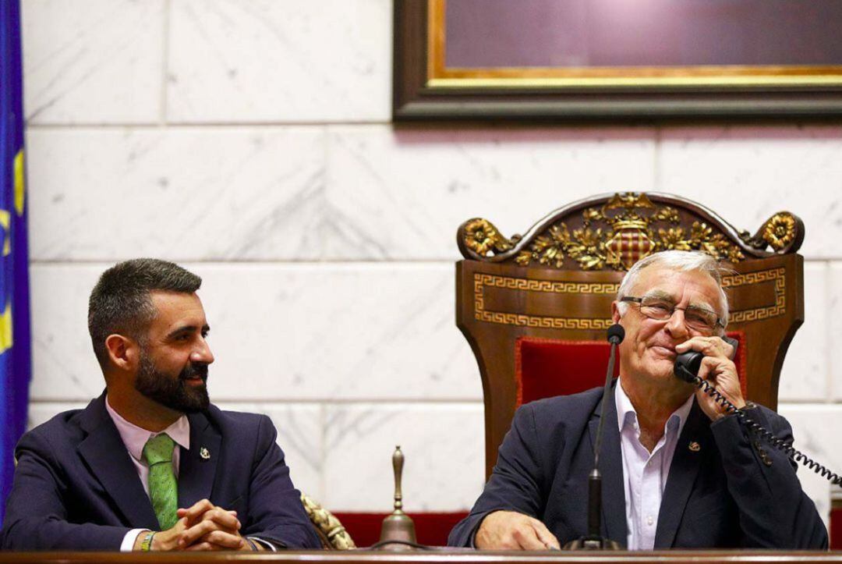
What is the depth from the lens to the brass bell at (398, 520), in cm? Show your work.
Edges: (398, 445), (397, 548)
True span across the line of sight ~ 19.1 cm
Apparent span = sqrt((398 - 397)**2 + (548 - 445)**2) = 103 px
Focal length ~ 2220 px
Depth = focal length * true span / apparent span = 2220 * 19.1 / 103 = 411.7 cm
